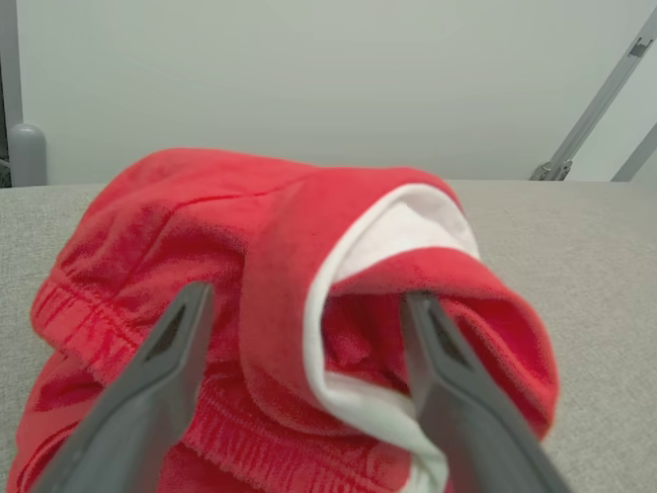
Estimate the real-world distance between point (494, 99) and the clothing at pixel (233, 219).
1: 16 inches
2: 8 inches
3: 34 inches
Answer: 3: 34 inches
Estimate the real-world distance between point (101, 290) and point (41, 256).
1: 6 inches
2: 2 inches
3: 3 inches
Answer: 1: 6 inches
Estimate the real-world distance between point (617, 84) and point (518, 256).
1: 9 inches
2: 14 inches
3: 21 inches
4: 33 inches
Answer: 4: 33 inches
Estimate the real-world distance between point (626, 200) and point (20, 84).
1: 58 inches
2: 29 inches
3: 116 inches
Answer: 2: 29 inches
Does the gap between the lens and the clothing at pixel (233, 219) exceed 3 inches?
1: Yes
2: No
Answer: 1: Yes
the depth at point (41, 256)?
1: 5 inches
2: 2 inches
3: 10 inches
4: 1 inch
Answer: 3: 10 inches
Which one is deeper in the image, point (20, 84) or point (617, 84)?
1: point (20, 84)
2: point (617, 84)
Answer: 2: point (617, 84)
